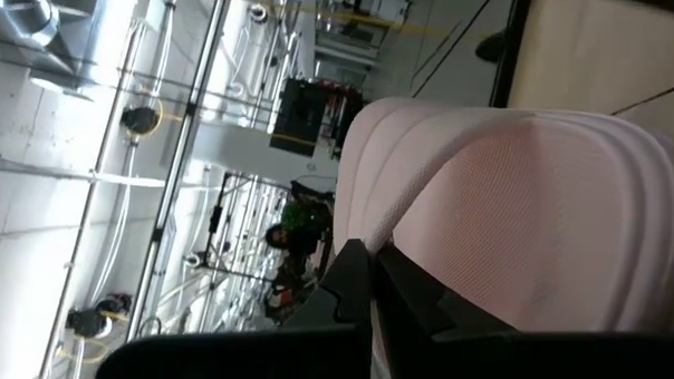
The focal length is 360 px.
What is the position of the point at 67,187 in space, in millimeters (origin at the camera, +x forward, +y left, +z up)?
(3168, 2379, 15)

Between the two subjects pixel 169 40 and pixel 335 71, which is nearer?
pixel 169 40

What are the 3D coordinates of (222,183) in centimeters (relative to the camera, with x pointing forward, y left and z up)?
(333.6, 105.4, 5.7)

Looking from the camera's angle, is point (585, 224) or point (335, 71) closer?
point (585, 224)

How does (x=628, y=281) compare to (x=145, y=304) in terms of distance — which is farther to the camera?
(x=145, y=304)

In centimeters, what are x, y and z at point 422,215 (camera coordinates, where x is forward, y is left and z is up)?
(15.0, -3.5, -1.1)

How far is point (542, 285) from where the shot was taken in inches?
5.33

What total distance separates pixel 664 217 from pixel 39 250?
13.053 ft

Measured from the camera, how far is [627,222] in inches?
4.63

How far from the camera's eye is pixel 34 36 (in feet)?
6.78

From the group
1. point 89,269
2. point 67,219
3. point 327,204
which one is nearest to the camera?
point 327,204

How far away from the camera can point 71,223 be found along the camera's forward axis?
335.4cm

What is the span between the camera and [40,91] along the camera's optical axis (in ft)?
8.75

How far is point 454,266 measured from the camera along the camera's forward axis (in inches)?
5.76

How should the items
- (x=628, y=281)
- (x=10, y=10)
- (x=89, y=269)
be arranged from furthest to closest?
(x=89, y=269) → (x=10, y=10) → (x=628, y=281)

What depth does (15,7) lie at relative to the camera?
1927 mm

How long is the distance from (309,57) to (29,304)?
3.88 m

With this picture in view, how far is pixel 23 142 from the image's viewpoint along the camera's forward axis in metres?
2.65

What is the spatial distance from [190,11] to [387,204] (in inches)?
182.60

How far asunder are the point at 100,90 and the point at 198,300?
2488 mm

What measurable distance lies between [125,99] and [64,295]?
1.99 m

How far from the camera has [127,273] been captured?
13.232 ft

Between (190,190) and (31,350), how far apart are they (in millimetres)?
2001
